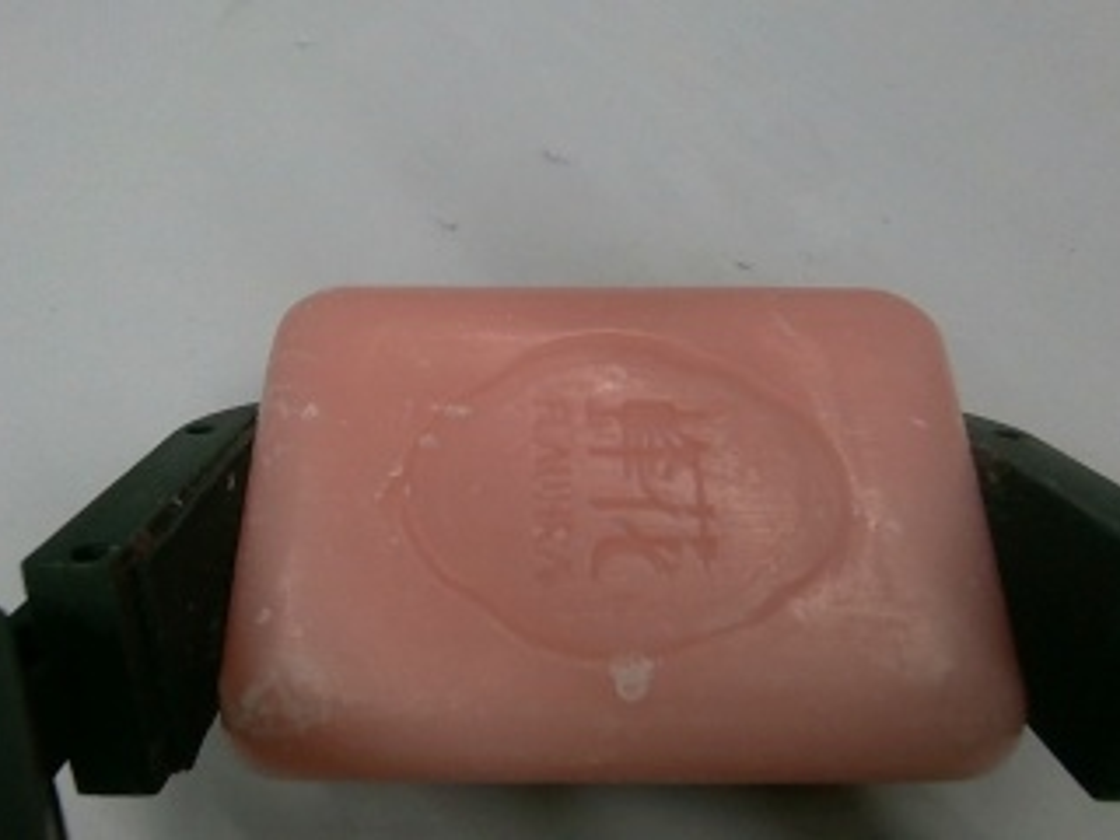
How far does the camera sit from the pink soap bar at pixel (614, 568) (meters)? 0.072 m
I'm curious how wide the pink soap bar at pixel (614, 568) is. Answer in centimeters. 4.9 cm
